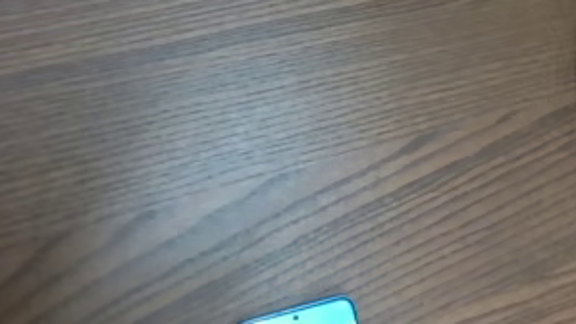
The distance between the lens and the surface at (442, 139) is 41.8 cm.
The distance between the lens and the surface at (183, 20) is 39.3 cm.
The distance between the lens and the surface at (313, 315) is 37.9 cm.
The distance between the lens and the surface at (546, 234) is 42.7 cm.
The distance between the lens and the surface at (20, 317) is 35.6 cm.
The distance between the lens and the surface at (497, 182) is 42.3 cm.
